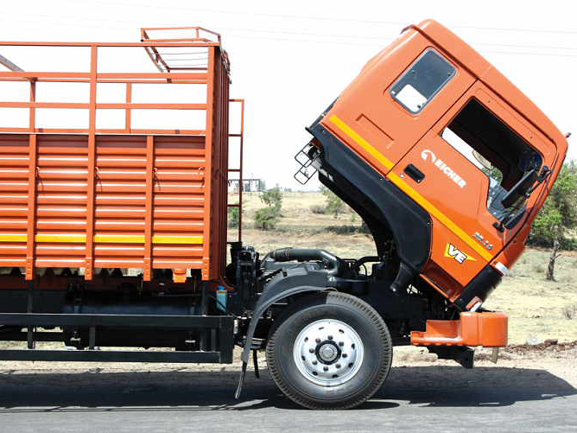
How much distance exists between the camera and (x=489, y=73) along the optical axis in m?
5.71

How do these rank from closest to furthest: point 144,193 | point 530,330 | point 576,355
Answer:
point 144,193 → point 576,355 → point 530,330

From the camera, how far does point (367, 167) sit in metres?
5.70

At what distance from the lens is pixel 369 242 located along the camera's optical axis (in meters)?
38.4

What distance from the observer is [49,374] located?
24.1ft

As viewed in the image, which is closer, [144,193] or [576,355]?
[144,193]

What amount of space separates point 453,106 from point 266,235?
34185 millimetres

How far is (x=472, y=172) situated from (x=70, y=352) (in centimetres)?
420

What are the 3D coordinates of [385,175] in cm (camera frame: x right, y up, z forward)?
(94, 39, 568)

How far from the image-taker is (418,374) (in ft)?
24.7

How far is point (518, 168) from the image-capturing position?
6417mm

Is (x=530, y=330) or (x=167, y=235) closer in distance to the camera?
(x=167, y=235)

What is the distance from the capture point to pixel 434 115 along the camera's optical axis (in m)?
5.71

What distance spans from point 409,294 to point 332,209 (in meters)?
46.7

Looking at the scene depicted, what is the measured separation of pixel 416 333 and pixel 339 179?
1736mm

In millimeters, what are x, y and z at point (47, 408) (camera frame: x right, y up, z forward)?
(-2439, -1938, 5811)

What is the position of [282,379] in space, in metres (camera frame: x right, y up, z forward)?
(-0.06, -1.59, 5.69)

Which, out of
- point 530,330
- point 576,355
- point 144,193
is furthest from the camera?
point 530,330

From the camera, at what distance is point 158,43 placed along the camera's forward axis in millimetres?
5568

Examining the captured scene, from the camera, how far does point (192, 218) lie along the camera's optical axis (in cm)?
563

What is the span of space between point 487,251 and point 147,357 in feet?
11.2

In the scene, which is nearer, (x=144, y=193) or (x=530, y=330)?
(x=144, y=193)

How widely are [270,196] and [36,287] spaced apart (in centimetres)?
4743
